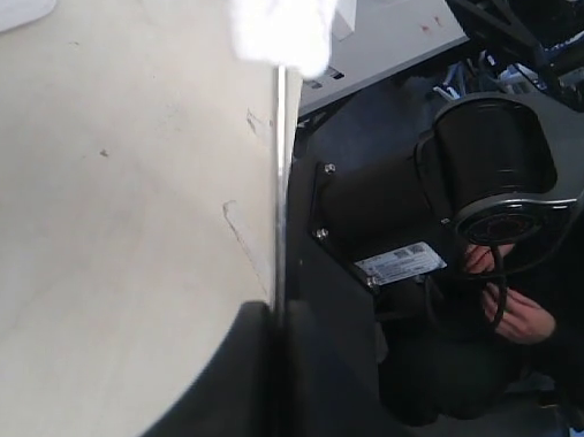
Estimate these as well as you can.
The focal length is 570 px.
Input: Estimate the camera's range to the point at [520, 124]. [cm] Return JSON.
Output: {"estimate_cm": 38.5}
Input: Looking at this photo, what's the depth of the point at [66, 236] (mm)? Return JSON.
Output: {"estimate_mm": 276}
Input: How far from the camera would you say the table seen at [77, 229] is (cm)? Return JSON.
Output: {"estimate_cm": 28.3}
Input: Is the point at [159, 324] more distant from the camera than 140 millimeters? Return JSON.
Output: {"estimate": true}
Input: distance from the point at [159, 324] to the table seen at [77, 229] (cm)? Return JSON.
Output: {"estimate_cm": 6.6}
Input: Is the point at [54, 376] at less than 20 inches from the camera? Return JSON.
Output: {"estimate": true}
